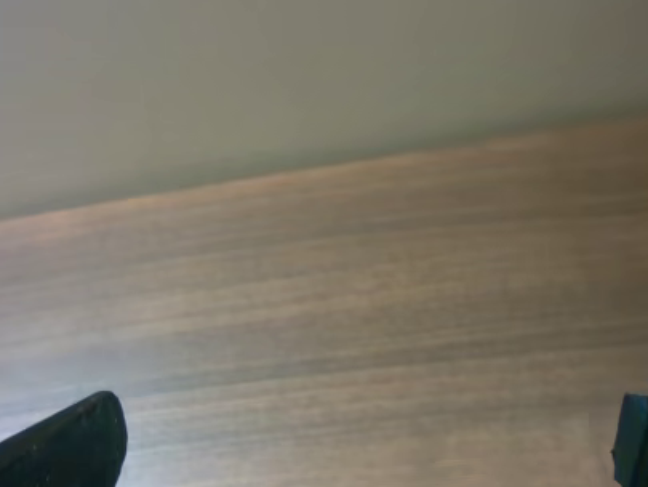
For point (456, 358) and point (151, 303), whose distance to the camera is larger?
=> point (151, 303)
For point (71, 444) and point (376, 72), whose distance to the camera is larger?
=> point (376, 72)
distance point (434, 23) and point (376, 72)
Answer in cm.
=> 6.8
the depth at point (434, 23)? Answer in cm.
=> 43.7
